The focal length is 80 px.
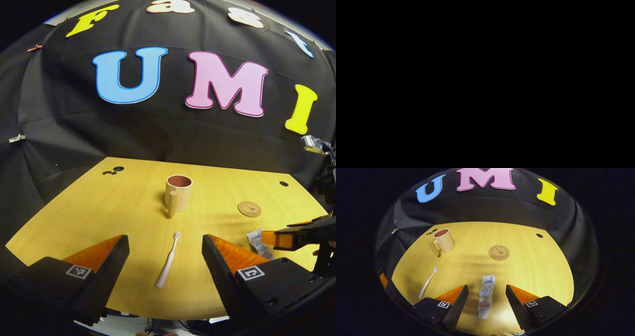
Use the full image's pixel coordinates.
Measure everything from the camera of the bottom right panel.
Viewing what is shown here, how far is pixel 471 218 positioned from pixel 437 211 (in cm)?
31.8

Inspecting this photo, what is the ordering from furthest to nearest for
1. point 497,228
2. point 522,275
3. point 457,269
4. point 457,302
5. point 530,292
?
point 497,228 > point 457,269 > point 522,275 > point 530,292 > point 457,302

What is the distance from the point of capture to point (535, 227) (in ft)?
1.645

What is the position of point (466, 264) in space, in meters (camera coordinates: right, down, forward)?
(-0.079, 0.051, 0.295)

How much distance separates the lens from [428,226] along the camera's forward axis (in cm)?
57.3

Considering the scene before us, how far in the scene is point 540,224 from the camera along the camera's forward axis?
0.463 metres

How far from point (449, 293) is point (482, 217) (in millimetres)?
583

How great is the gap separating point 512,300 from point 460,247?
350mm

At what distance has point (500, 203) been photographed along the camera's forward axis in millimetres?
389

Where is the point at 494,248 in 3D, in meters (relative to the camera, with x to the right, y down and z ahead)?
(0.040, -0.027, 0.356)

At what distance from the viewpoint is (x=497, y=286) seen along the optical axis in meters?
0.228

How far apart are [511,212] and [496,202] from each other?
13.5 centimetres

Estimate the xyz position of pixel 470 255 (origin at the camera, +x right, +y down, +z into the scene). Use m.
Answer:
(-0.068, 0.005, 0.334)

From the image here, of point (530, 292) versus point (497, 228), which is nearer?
point (530, 292)

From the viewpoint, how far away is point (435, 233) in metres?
0.293

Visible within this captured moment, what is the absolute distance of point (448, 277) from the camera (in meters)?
0.251

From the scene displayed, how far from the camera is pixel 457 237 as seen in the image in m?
0.437

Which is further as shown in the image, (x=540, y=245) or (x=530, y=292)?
(x=540, y=245)

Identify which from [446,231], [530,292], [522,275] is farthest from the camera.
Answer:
[446,231]

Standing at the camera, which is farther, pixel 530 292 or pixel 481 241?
pixel 481 241

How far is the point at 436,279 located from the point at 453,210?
0.546 meters

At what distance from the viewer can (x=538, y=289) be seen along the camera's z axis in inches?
7.81

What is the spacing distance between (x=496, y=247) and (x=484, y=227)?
241mm
